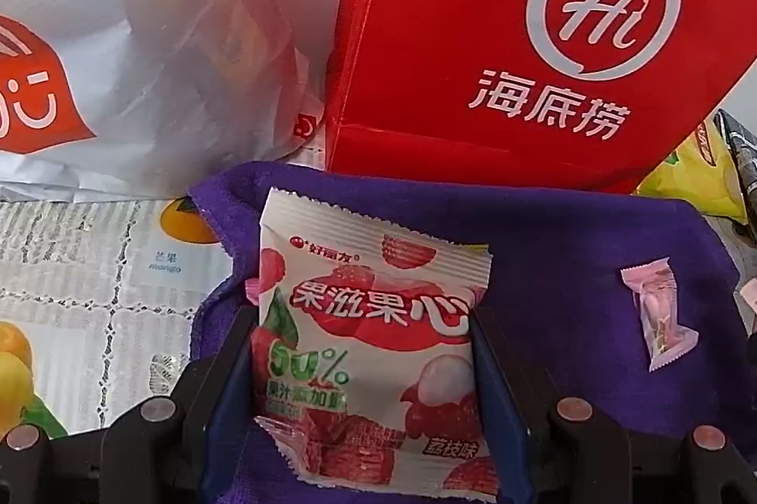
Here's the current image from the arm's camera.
The red-and-white lychee snack packet has a width of 48 mm.
The z-distance from the camera to the red-and-white lychee snack packet is 96 mm.
